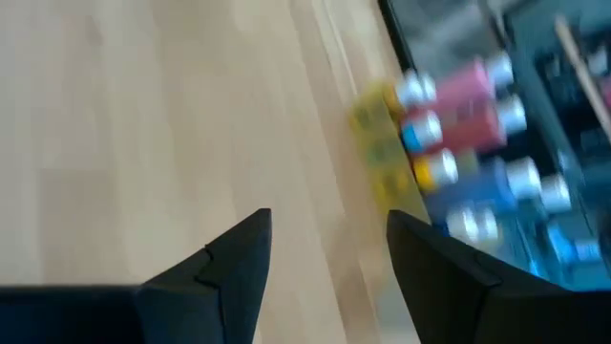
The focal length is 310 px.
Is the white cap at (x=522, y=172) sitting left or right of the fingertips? right
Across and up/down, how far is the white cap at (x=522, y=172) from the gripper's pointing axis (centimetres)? right: 22.4, then down: 6.3
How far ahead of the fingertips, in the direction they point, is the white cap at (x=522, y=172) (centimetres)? 21.3
